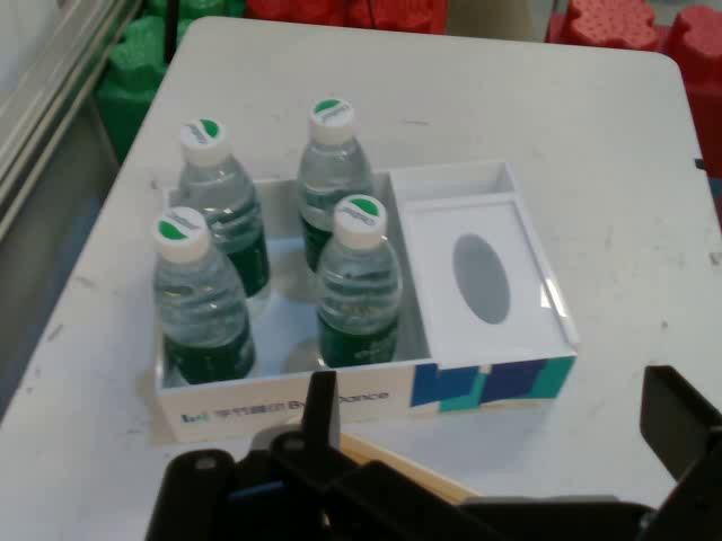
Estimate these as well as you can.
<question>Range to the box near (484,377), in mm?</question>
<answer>The depth is 500 millimeters.</answer>
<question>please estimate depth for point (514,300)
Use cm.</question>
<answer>Its depth is about 51.1 centimeters.</answer>
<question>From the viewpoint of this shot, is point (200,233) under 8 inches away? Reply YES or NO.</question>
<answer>NO</answer>
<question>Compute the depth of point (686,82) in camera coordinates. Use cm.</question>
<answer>Point (686,82) sits about 94.8 centimeters away.</answer>
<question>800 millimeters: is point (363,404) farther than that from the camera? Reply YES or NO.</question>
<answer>NO</answer>
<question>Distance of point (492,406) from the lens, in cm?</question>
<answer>Depth: 54.0 centimeters.</answer>
